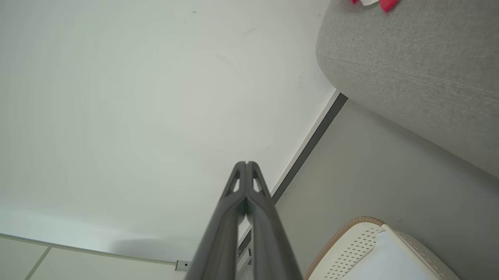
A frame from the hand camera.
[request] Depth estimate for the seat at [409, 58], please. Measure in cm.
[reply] 18.6
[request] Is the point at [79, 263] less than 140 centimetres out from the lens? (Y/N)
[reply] Y.
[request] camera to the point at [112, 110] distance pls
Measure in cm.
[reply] 63.6
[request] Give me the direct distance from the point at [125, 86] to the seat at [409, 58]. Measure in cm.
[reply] 71.1
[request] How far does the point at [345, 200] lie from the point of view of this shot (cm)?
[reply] 60.1
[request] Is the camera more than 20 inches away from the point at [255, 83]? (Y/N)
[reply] Y.
